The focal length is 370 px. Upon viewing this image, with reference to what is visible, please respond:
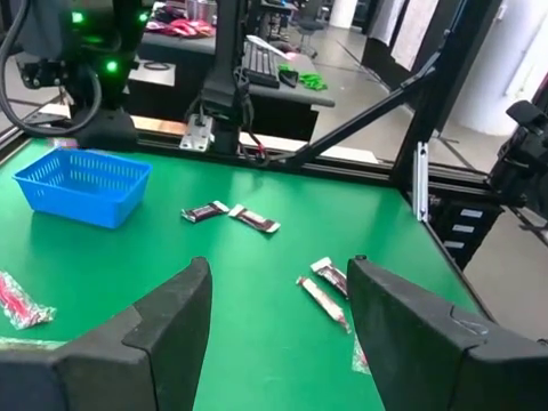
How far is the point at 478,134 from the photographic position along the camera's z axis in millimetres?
4178

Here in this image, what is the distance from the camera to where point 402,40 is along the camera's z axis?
448.1 centimetres

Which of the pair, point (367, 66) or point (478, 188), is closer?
point (478, 188)

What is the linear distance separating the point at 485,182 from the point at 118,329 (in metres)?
0.912

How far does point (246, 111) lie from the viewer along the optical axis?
671 mm

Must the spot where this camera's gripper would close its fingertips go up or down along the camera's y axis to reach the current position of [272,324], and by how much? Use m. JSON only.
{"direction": "down", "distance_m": 0.110}

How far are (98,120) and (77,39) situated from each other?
0.250 feet

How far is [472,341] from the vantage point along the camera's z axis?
6.2cm

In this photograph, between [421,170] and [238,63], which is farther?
[421,170]

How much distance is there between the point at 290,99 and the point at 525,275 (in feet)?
6.357

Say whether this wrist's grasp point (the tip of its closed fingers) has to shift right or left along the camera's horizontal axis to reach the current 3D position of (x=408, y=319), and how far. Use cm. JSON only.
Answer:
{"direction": "right", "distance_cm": 2.4}

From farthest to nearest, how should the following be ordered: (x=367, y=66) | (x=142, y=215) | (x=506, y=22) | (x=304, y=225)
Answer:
(x=367, y=66), (x=506, y=22), (x=304, y=225), (x=142, y=215)

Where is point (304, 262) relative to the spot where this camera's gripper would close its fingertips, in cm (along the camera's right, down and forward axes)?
(3.8, 5.6, 39.5)

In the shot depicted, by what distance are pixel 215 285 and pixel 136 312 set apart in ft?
1.227

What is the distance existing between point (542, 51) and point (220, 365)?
14.441 feet

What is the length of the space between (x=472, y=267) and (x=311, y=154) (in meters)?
1.812

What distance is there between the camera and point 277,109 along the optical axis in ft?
3.379

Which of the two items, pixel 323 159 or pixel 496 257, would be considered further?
pixel 496 257

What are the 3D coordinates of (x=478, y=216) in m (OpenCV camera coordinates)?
(0.425, 0.023, 0.798)

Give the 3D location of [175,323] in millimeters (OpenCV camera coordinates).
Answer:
(-19, 22, 68)

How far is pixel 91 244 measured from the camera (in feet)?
1.469

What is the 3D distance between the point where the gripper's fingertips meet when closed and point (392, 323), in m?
0.037

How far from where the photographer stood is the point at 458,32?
0.609 m

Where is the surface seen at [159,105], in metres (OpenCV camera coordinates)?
(-0.451, -0.391, 1.422)

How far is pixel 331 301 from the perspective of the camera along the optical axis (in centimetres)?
44.3

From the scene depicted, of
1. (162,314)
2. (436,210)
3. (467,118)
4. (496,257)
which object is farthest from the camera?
(467,118)

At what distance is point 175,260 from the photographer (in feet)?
1.493
